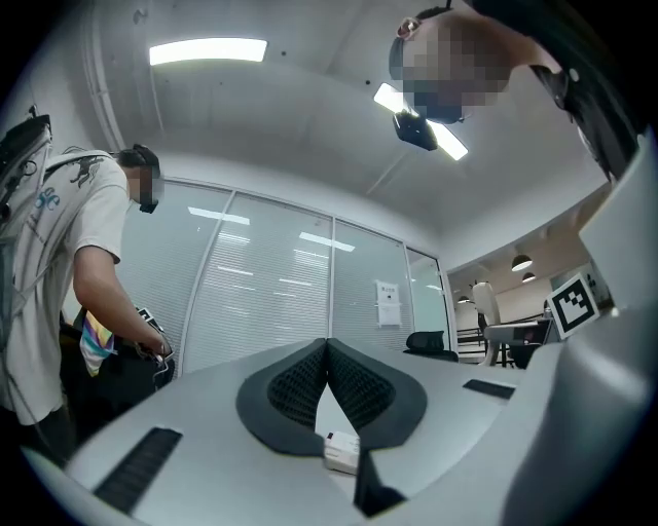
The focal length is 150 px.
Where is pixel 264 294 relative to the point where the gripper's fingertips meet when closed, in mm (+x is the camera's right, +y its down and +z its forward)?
(-482, 184, 1031)

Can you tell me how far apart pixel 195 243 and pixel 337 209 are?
4.921ft

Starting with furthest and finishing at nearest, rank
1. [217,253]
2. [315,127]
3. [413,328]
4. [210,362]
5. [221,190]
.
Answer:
[315,127]
[413,328]
[221,190]
[217,253]
[210,362]

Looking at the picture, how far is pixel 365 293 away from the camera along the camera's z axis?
1500 millimetres

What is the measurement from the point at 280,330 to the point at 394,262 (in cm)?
150.5

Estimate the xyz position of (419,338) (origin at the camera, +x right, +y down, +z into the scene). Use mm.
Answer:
(773, 618, 1094)

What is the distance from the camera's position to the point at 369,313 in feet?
4.697

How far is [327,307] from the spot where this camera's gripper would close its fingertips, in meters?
1.227

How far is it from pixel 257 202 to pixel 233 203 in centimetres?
22.9

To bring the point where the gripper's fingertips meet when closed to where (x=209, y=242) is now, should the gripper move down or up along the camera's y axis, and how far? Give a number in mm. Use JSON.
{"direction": "up", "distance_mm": 224}

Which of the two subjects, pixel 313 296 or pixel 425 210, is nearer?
pixel 313 296

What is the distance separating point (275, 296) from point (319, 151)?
215.3cm

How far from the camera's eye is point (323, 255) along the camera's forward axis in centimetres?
147.0

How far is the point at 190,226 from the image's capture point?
3.504 feet

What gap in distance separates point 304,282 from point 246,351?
705 mm

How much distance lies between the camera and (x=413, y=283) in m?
1.891

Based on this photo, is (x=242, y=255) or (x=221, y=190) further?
(x=221, y=190)

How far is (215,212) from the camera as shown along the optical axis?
1203 mm

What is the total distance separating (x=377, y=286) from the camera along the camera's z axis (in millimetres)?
1589

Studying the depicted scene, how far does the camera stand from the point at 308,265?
1375mm

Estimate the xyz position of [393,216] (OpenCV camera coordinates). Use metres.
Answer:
(1.028, -0.731, 2.215)

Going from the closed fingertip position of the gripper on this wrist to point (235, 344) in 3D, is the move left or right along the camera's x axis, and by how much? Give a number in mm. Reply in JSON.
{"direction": "left", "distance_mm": 640}

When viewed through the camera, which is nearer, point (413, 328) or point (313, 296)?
point (313, 296)

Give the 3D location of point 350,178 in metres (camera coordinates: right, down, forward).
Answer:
(0.357, -1.283, 2.135)

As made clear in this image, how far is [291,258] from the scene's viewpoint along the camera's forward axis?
133.5cm

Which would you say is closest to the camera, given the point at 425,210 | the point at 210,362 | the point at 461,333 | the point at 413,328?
the point at 210,362

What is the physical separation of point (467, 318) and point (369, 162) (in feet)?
17.755
